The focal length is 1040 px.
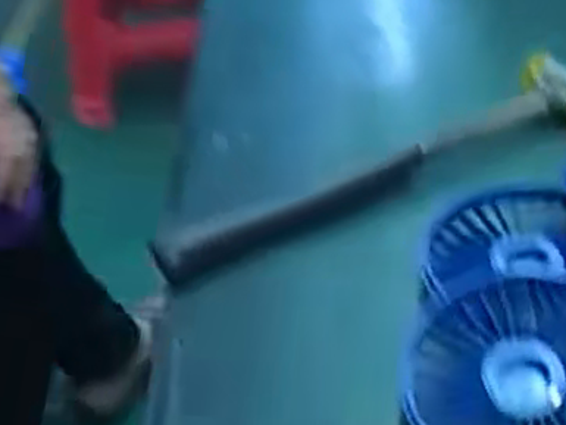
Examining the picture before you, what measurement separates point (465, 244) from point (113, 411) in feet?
3.130

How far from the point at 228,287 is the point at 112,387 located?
0.905m

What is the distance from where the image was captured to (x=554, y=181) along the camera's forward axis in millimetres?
451

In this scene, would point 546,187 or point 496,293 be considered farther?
point 546,187

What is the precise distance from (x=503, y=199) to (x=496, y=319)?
82 mm

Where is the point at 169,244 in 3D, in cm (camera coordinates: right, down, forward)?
(-4.9, 1.4, 46.3)

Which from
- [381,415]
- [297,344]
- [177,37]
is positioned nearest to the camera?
[381,415]

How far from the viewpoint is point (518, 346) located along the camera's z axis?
0.379 meters

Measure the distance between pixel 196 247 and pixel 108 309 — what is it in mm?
846

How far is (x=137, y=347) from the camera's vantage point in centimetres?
130.7

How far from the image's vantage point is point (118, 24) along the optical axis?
1.848 m

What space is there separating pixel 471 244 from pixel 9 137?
46.7cm

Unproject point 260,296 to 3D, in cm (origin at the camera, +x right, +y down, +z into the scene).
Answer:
(-0.9, 3.5, 44.1)

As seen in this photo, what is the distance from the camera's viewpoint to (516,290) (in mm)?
398

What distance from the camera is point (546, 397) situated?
0.366 meters

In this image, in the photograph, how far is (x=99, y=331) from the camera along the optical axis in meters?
1.299

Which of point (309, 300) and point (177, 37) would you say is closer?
point (309, 300)

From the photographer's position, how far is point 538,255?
1.418ft

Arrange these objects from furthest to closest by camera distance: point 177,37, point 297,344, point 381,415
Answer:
point 177,37 → point 297,344 → point 381,415

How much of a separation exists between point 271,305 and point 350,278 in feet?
0.114

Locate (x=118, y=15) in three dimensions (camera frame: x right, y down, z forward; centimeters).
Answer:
(-28.2, -34.1, 184.0)

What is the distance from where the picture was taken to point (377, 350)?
394mm

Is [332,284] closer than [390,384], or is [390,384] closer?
[390,384]
